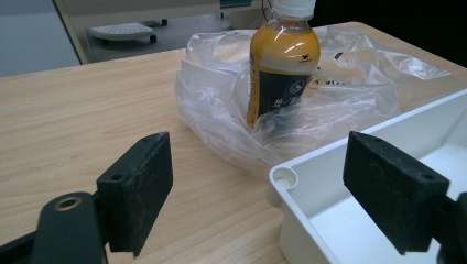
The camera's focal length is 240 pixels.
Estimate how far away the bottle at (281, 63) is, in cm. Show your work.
Physical size: about 5.2 cm
Edge pixels: (250, 62), (316, 65)
Apparent size = sqrt((316 - 250)^2 + (65 - 62)^2) = 66 px
Depth = focal length * physical size / apparent size = 240 * 5.2 / 66 = 18.9 cm
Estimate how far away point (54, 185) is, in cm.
22.8
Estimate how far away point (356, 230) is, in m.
0.210
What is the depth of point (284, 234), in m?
0.176
